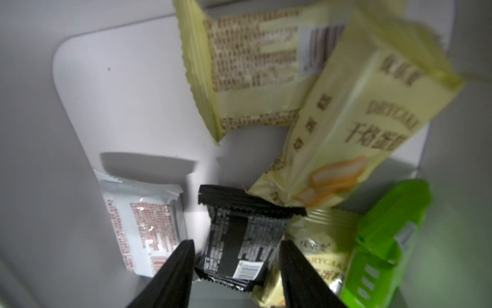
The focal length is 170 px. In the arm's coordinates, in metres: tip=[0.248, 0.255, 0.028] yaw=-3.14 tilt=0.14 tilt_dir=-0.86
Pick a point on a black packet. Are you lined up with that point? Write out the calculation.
Black packet: pixel (245, 227)
Where the gripper would land: (239, 249)
Error right in the picture: about 0.003 m
Error up in the picture: about 0.017 m
Picture right, in the arm's axes = (cos(yaw), sin(yaw)) = (cos(-3.14), sin(-3.14)) = (-1.000, -0.002)
Picture up, in the arm's axes = (-sin(yaw), cos(yaw)) = (0.002, -1.000)
Move = error right * picture right + error up * picture up = 0.003 * (-1.000, -0.002) + 0.017 * (0.002, -1.000) = (-0.003, -0.017) m
Target = tip + move = (0.248, 0.255) + (-0.003, -0.017) = (0.245, 0.238) m
Length of the move = sqrt((-0.003)^2 + (-0.017)^2) = 0.017 m
Lined up (within 0.02 m)? 0.017 < 0.02, so yes
